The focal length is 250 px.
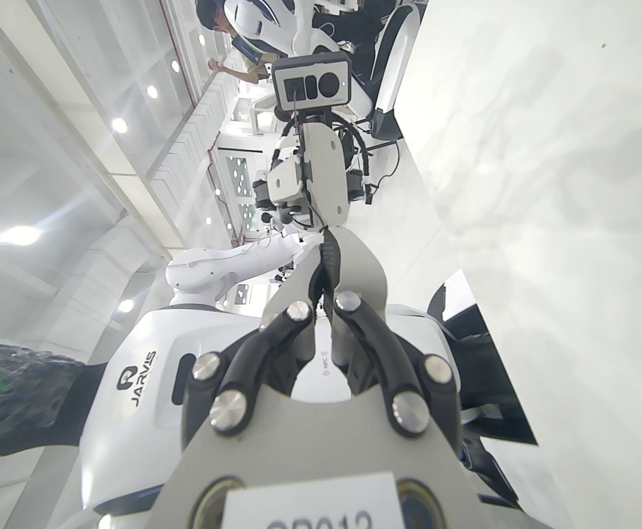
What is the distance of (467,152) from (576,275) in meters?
0.17

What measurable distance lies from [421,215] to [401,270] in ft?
1.86

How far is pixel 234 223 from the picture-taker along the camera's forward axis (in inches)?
246.06

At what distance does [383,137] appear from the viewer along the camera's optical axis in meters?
1.64

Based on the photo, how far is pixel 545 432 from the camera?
182 mm

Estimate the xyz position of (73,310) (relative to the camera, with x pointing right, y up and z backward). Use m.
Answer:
(-3.492, -0.641, -3.441)

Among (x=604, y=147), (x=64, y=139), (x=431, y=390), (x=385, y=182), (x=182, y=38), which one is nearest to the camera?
(x=431, y=390)

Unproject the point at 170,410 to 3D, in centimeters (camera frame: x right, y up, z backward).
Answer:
(-22.2, -21.6, -36.8)

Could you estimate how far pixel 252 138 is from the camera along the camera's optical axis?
18.773 feet

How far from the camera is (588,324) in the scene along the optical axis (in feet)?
0.51

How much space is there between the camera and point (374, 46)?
1.74 m

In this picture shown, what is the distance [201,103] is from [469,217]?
637.0cm

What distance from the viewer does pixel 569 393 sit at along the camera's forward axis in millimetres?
166

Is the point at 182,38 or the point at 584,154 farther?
the point at 182,38

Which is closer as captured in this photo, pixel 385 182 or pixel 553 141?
pixel 553 141

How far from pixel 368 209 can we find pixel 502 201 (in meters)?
3.02

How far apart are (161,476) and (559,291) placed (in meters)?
0.50

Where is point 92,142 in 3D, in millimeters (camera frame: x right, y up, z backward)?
(-3109, 1673, -3176)

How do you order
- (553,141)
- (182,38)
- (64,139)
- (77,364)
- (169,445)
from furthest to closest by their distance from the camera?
(182,38)
(64,139)
(77,364)
(169,445)
(553,141)

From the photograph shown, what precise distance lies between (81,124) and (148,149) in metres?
1.13

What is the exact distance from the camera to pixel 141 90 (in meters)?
3.78

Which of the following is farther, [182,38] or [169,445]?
[182,38]

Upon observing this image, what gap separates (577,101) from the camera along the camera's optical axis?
15.6cm
